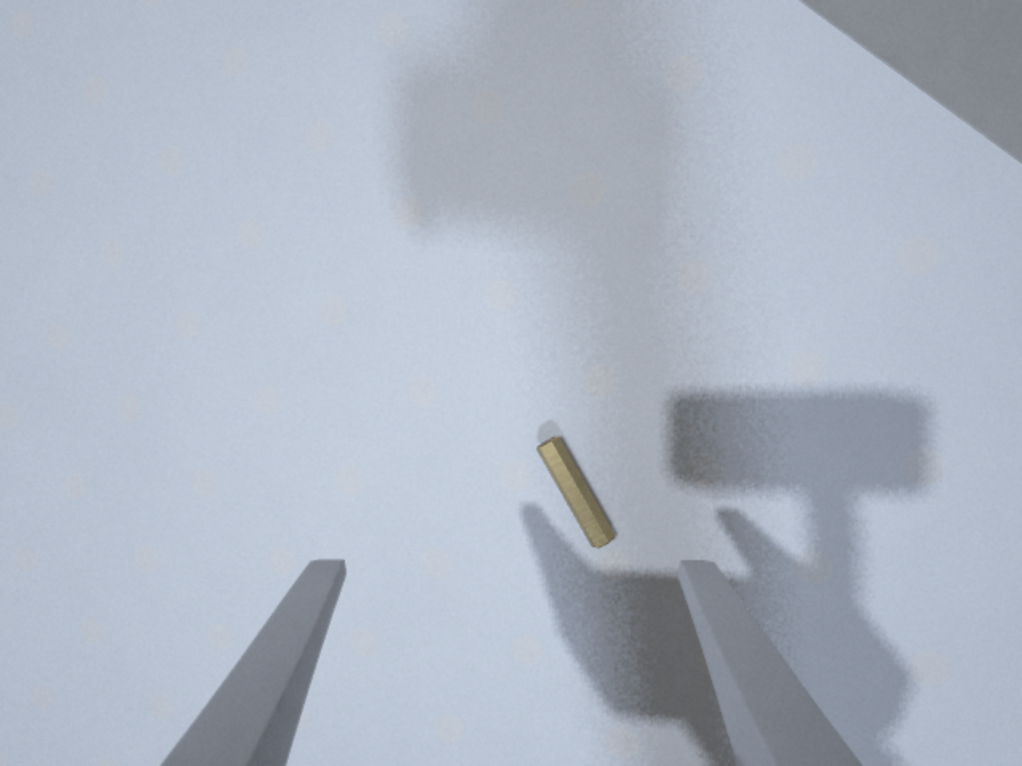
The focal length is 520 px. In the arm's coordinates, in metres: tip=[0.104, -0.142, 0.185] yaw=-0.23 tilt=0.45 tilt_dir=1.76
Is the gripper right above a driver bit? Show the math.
Driver bit: pixel (575, 492)
Where the gripper would land: (558, 468)
Error right in the image ≈ 0.006 m
Error up in the image ≈ -0.009 m
Image right, in the arm's axes = (cos(yaw), sin(yaw)) = (cos(-0.23), sin(-0.23)) = (0.974, -0.228)
Image up, in the arm's axes = (-sin(yaw), cos(yaw)) = (0.228, 0.974)
Move = error right · image right + error up · image up = 0.006 · (0.974, -0.228) + (-0.009) · (0.228, 0.974) = (0.004, -0.010) m
Target = tip + move = (0.104, -0.142) + (0.004, -0.010) = (0.108, -0.152) m
Distance to move = √(0.004² + (-0.010)²) = 0.011 m
Lined up (within 0.02 m)? 0.011 < 0.02, so yes
